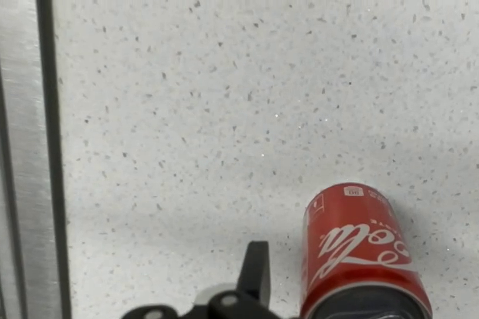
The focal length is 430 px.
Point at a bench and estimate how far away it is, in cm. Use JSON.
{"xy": [228, 117], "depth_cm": 24.3}
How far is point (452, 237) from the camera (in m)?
0.273
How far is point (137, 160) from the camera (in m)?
0.255
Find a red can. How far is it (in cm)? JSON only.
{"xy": [362, 247], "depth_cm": 18.7}
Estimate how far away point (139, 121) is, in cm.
24.5
